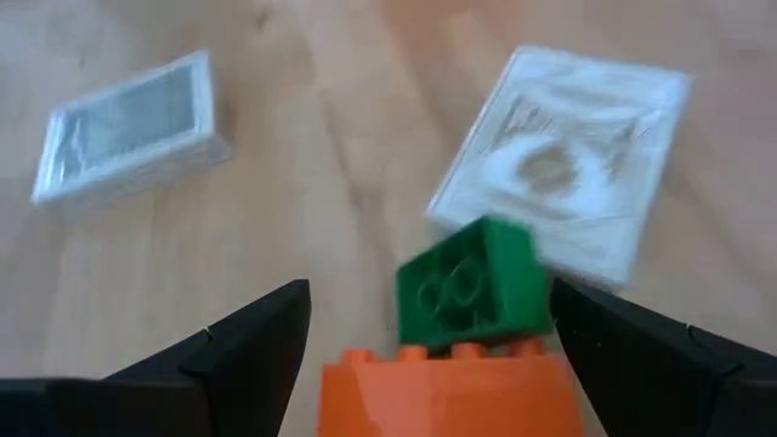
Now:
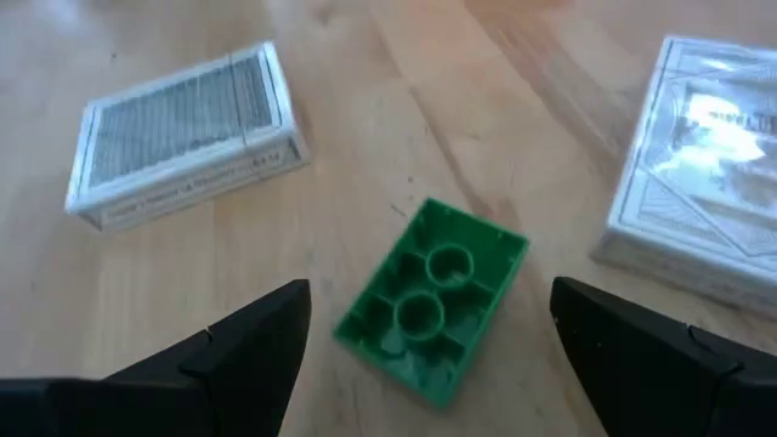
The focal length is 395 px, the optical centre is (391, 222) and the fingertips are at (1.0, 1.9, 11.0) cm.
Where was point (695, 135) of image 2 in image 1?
[511, 137]
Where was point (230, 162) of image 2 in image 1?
[161, 160]
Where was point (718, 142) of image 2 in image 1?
[525, 143]
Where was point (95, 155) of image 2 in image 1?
[56, 156]
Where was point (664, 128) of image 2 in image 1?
[490, 131]
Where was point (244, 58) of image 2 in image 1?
[180, 68]
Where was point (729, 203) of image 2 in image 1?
[517, 194]
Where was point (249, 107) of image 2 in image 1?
[178, 113]
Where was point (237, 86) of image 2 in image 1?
[171, 94]
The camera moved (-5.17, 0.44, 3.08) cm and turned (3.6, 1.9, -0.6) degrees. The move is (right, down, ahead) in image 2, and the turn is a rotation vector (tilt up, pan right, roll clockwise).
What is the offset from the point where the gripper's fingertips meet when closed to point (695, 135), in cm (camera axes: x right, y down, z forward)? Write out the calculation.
Match in image 1: (511, 137)
Lens distortion: small
Corrected for the turn = (511, 137) rotated by (-3.6, -1.9, 0.6) degrees = (496, 164)
Parallax in x = 496 - 695 = -199 px
Pixels from centre = 496 - 391 = 105 px
Depth = (focal length * move right - pixels from centre * move ahead) / parallax = (395 * (-5.17) - 105 * 3.08) / (-199) = (-2042.15 - 323.4) / (-199) = -2365.55 / (-199) = 11.9 cm
Right of the camera ≈ 9.3 cm
Down from the camera ≈ -2.7 cm
Offset = (right, down, depth) - fingertips = (9.3, -2.7, 11.9) - (1.0, 1.9, 11.0) = (8.3, -4.6, 0.9) cm
Between the fingers? no
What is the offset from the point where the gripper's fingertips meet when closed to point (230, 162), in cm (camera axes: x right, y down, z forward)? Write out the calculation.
Match in image 1: (161, 160)
Lens distortion: small
Corrected for the turn = (161, 160) rotated by (-3.6, -1.9, 0.6) degrees = (146, 182)
Parallax in x = 146 - 230 = -84 px
Pixels from centre = 146 - 391 = -245 px
Depth = (focal length * move right - pixels from centre * move ahead) / parallax = (395 * (-5.17) - (-245) * 3.08) / (-84) = (-2042.15 - (-754.6)) / (-84) = -1287.55 / (-84) = 15.3 cm
Right of the camera = (x - centre x) * depth / focal length = (230 - 391) * 15.3 / 395 = -6.2 cm
Down from the camera = (y - centre y) * depth / focal length = (162 - 222) * 15.3 / 395 = -2.3 cm
Offset = (right, down, depth) - fingertips = (-6.2, -2.3, 15.3) - (1.0, 1.9, 11.0) = (-7.2, -4.2, 4.3) cm
Between the fingers? no
